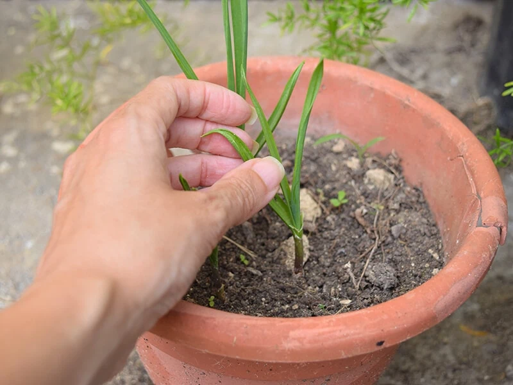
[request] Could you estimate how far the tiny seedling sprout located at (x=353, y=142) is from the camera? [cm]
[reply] About 57.7 cm.
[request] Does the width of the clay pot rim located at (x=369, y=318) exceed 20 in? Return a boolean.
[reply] false
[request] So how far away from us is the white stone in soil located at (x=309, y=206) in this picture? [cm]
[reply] The camera is 56.4 cm from the white stone in soil located at (x=309, y=206).
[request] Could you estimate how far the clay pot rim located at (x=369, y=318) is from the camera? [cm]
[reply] It's about 43.1 cm away.
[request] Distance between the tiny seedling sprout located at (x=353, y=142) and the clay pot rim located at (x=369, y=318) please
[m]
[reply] They're about 0.177 m apart.
